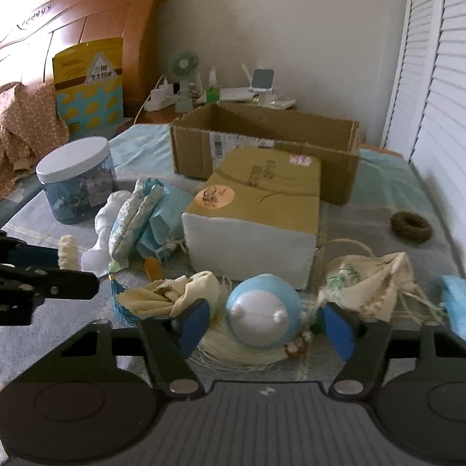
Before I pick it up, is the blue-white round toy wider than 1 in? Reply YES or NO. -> YES
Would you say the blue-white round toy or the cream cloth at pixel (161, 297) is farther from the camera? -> It would be the cream cloth.
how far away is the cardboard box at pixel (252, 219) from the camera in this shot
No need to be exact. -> Depth: 7 in.
